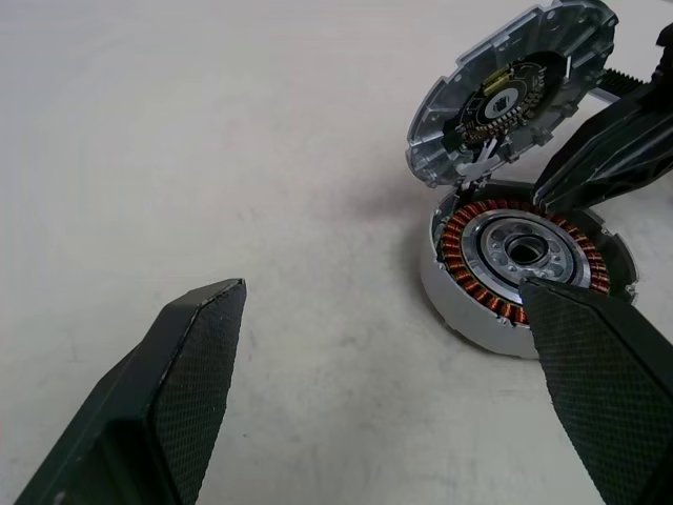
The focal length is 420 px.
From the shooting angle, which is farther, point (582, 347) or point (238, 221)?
point (238, 221)

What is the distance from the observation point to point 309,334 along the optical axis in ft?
0.548

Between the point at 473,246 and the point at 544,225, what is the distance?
34 mm

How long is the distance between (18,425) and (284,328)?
0.095 m

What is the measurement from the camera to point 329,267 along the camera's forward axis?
189 millimetres

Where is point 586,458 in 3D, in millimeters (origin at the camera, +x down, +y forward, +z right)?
(38, 76, 46)

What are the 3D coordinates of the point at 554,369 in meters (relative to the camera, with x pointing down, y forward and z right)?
(0.025, 0.087, 0.046)

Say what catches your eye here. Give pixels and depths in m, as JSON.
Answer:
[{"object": "lid", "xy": [515, 88], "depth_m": 0.139}]

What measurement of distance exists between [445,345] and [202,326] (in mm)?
117

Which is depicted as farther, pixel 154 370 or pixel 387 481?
pixel 387 481

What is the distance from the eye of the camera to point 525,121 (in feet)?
0.509

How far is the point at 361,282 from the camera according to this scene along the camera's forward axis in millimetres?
185

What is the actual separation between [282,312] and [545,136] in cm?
12.8

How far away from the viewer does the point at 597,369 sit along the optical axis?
73 millimetres

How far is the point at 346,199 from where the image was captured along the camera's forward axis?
0.717 ft

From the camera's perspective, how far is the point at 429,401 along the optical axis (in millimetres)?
152

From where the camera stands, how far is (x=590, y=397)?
75 mm

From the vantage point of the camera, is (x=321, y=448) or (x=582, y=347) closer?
(x=582, y=347)
